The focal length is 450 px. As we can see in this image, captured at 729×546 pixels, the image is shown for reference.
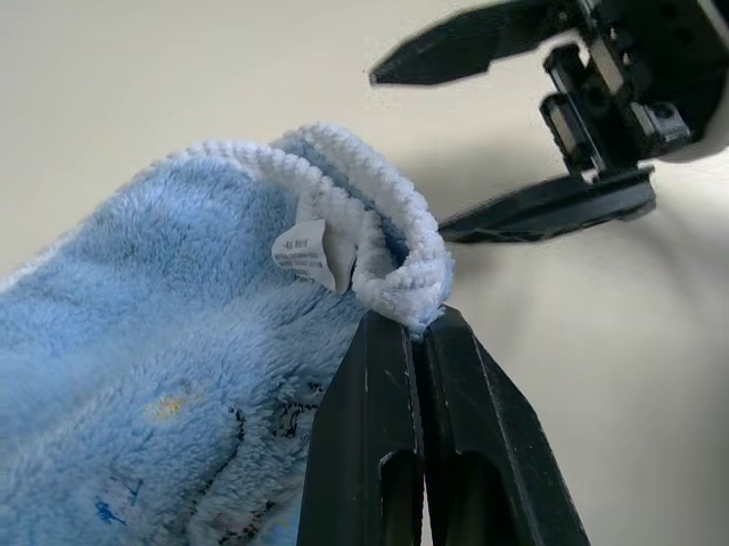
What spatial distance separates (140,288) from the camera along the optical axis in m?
0.126

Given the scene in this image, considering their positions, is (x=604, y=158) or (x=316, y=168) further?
(x=604, y=158)

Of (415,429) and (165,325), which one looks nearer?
(415,429)

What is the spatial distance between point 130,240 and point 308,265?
0.178ft

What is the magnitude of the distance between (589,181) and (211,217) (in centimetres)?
13.0

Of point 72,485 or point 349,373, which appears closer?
point 349,373

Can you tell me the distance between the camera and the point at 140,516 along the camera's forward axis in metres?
0.090

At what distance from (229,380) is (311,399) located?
0.062 feet

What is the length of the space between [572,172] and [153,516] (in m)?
0.163

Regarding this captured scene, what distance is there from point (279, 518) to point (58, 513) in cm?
4.5

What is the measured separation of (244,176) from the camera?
12.1 cm

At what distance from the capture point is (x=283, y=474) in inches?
3.68

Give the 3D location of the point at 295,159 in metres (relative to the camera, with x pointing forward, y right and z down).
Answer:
(0.115, -0.017, -0.030)

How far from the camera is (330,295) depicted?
110mm

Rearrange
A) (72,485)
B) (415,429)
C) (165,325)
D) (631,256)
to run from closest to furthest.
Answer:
1. (415,429)
2. (72,485)
3. (165,325)
4. (631,256)

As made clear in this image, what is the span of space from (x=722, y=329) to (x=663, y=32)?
5.84 inches

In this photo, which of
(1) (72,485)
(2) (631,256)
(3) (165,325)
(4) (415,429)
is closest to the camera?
(4) (415,429)

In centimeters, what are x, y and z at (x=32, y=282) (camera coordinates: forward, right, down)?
(12.9, -9.6, 0.2)

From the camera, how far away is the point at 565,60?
16.7cm

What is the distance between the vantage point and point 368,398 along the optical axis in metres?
0.064

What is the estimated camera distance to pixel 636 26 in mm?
136

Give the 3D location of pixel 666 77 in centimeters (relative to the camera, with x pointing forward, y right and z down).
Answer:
(13.3, 9.1, -6.0)

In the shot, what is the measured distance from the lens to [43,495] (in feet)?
0.303
